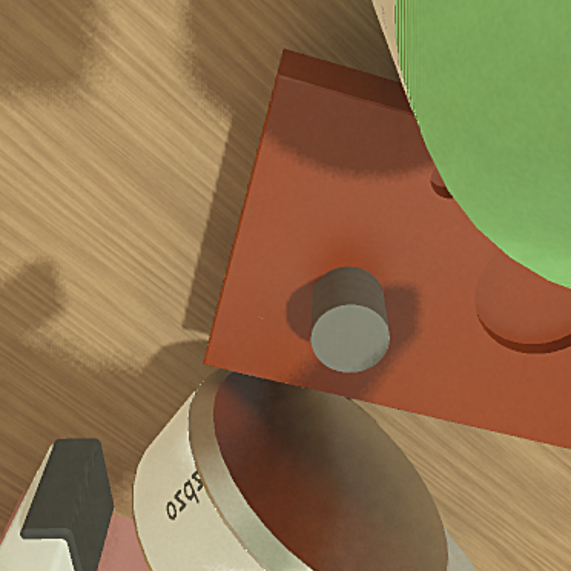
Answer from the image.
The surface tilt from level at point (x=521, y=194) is 60°.
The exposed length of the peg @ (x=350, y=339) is 0.020m.
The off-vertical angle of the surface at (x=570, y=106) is 30°.
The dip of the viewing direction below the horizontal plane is 63°.
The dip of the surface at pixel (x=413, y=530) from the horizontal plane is 90°.
